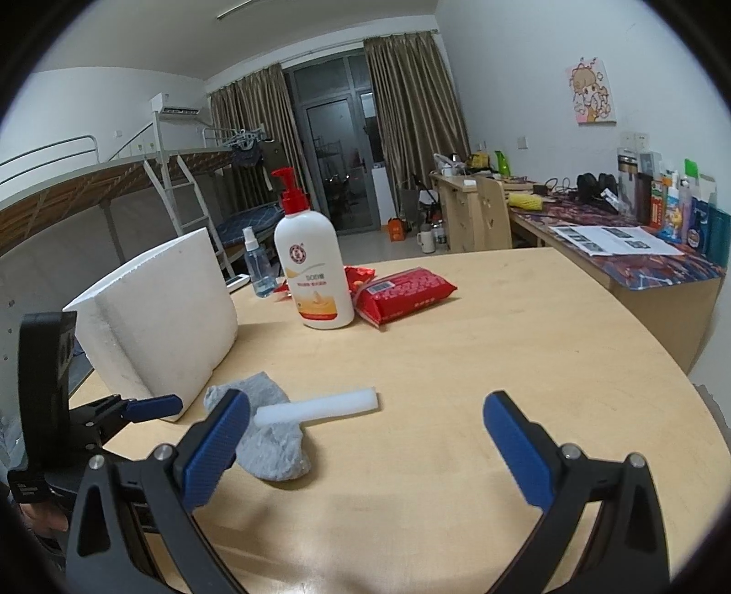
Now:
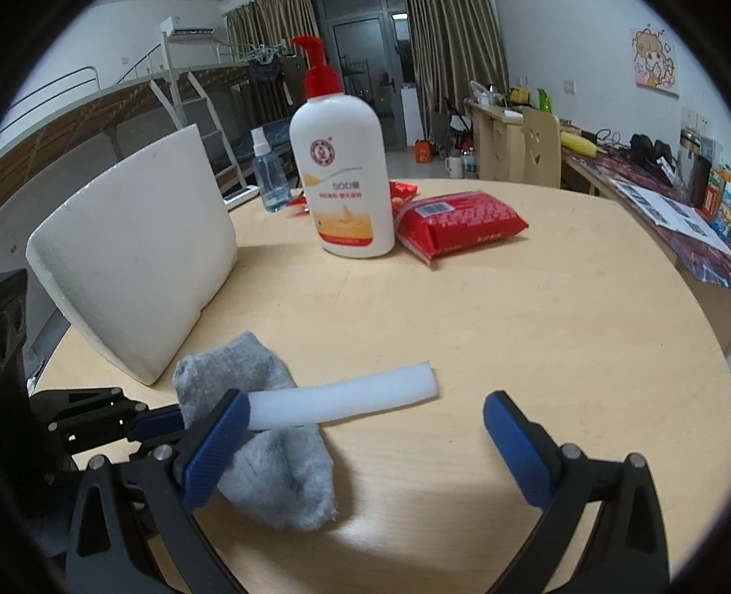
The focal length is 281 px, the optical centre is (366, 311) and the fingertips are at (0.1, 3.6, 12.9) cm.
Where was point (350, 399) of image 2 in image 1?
[321, 408]
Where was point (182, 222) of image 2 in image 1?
[199, 301]
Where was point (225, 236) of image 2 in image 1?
[229, 313]
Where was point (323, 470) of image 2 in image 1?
[296, 438]
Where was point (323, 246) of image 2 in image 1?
[303, 322]
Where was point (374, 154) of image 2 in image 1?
[332, 253]
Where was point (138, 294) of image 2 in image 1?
[169, 349]
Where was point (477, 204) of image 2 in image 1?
[413, 278]
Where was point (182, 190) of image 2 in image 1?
[199, 277]
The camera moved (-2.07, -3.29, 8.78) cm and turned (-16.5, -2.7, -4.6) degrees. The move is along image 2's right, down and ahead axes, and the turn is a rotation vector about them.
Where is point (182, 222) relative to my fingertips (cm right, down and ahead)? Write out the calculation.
Match in image 1: (199, 301)
Lens distortion: too large to triangulate
Estimated depth ≈ 19.4 cm
Right of the camera ≈ -15.7 cm
Down from the camera ≈ -7.6 cm
Offset = (right, down, depth) − fingertips = (-15.7, -7.6, 19.4) − (0.1, 3.6, 12.9) = (-15.8, -11.2, 6.5) cm
Would closing now pinch that exact spot? no
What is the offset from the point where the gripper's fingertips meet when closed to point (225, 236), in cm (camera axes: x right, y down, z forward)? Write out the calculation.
Match in image 1: (229, 313)
Lens distortion: too large to triangulate
Estimated depth ≈ 25.1 cm
Right of the camera ≈ -14.2 cm
Down from the camera ≈ -7.5 cm
Offset = (right, down, depth) − fingertips = (-14.2, -7.5, 25.1) − (0.1, 3.6, 12.9) = (-14.3, -11.1, 12.2) cm
Would closing now pinch that exact spot? no
